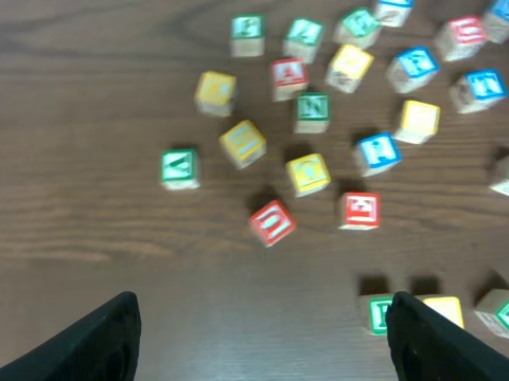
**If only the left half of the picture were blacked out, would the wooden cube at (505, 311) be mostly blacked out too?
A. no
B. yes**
A. no

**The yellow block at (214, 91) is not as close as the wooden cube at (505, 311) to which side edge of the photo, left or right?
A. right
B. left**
A. right

